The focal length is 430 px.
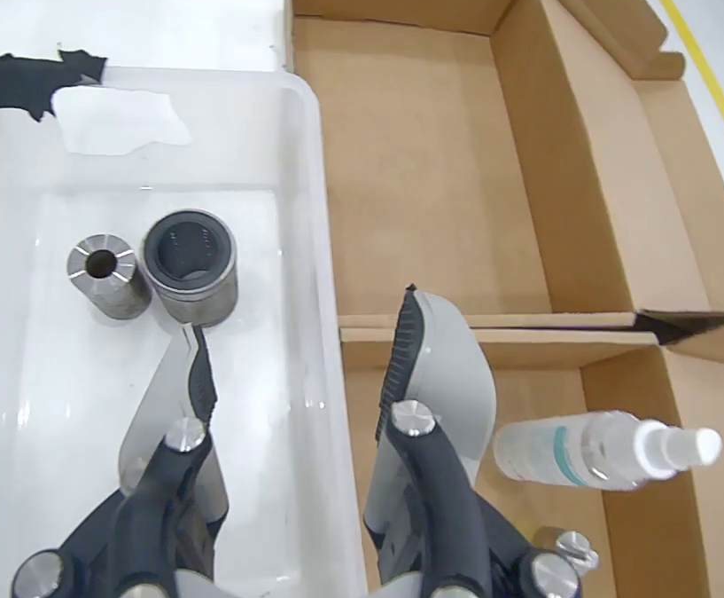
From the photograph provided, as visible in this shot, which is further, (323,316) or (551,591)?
(323,316)

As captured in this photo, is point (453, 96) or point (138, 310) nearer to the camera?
point (138, 310)

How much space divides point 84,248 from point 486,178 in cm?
31.1

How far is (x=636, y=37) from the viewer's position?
0.458 m

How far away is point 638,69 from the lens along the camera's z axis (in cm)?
49.0

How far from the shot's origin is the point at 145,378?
26.1 cm

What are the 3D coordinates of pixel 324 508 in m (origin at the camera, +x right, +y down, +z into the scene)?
(-0.019, 0.104, 0.201)

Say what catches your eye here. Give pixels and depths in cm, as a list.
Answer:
- smaller steel cylinder (105, 279): 22.7 cm

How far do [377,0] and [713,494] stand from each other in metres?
0.458

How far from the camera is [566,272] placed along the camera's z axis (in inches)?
13.30

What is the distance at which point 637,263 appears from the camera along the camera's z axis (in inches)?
12.23

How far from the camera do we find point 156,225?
22.6 centimetres

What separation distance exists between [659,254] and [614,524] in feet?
0.689

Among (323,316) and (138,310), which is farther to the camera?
(138,310)

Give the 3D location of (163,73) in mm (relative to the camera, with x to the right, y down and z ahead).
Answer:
(-109, -123, 225)

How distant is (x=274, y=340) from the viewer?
289mm

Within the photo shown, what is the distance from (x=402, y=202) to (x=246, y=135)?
13.3cm

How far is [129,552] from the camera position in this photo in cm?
6.0
